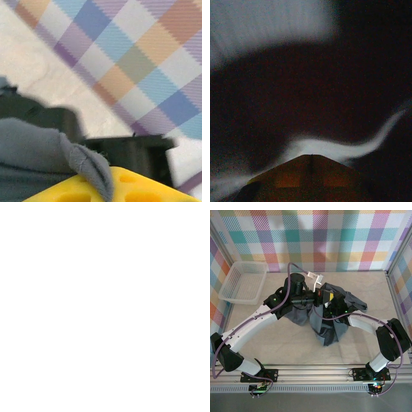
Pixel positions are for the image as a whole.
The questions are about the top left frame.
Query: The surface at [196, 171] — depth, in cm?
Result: 19.4
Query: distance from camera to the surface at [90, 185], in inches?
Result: 3.0
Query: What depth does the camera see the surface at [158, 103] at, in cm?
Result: 68.4
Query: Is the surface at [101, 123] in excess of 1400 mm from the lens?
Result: no
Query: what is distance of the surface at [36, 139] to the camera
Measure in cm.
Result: 13.7
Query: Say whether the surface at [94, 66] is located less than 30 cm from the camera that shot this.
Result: no
